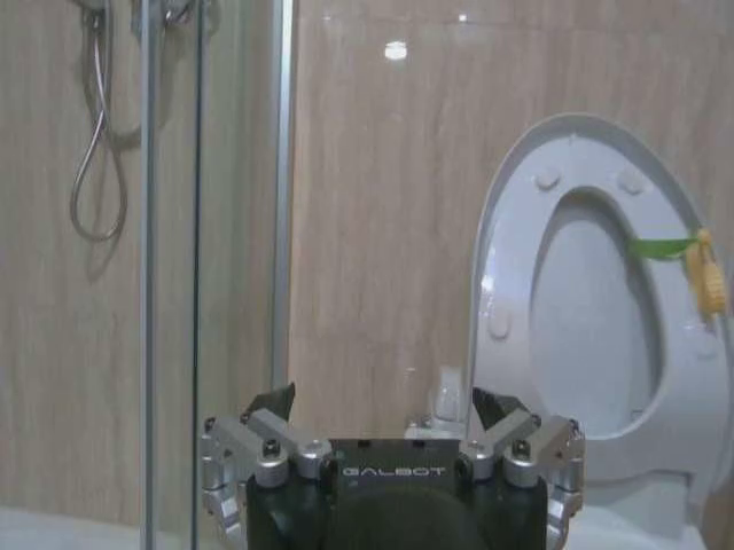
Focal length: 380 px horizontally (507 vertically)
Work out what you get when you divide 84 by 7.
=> Dividing 84 by 7 gives 12.
Which one is closer up, the point at (647, 511) or the point at (29, 249)?
=> point at (647, 511)
Given 300 mm, is the point at (493, 336) nearer the camera than that? Yes or no?
=> no
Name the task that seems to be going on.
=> possibly cleaning a toilet
The point at (401, 348) vs the point located at (516, 241): is the first one nearer the camera? Yes or no?
=> no
From where this photo was taken, how far away is the point at (594, 138)? (in millimeters)
=> 635
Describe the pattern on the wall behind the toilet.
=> beige with vertical streaks
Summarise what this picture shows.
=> A robot gripper is in a bathroom facing a toilet with its seat up, with a glass shower enclosure on the left.
